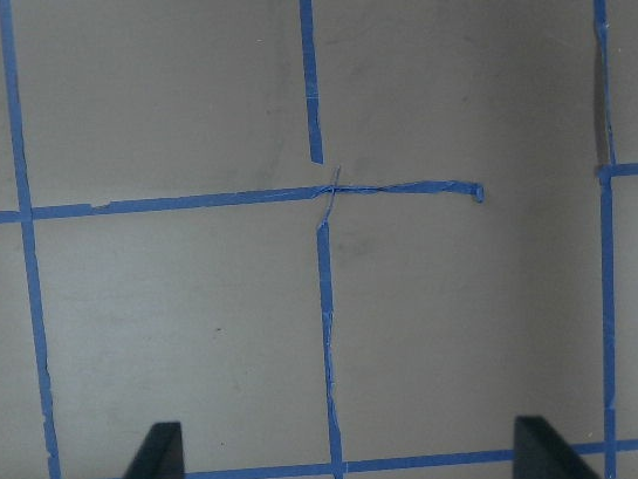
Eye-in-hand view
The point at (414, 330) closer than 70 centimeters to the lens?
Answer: yes
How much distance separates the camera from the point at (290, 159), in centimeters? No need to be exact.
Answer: 45 centimeters
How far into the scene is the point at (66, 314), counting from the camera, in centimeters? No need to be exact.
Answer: 45 centimeters
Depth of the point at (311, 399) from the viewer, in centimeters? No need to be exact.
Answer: 47 centimeters
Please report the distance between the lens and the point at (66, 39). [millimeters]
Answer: 431 millimeters
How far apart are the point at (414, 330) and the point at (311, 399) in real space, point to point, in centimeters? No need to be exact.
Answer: 11 centimeters
